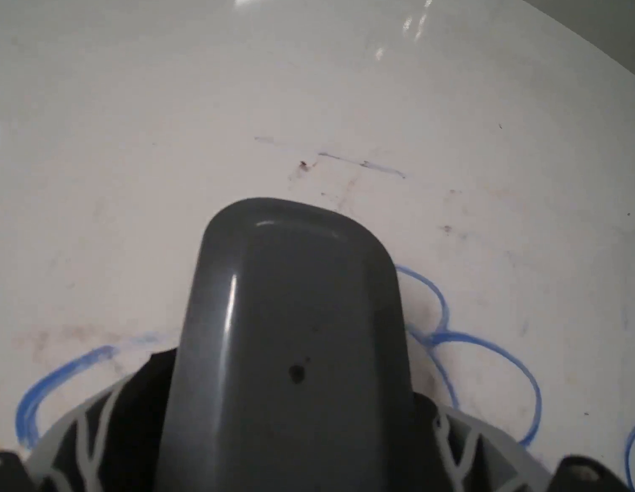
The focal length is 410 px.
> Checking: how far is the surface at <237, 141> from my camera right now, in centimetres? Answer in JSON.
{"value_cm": 18}
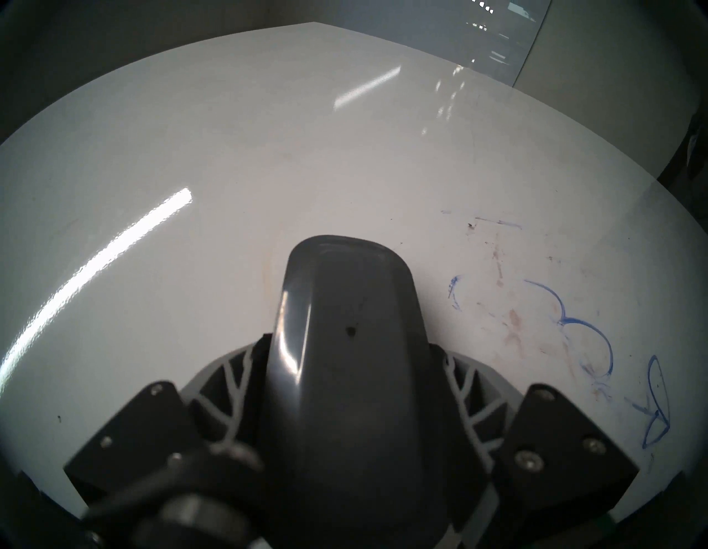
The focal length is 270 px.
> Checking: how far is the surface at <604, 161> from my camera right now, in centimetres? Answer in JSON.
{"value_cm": 39}
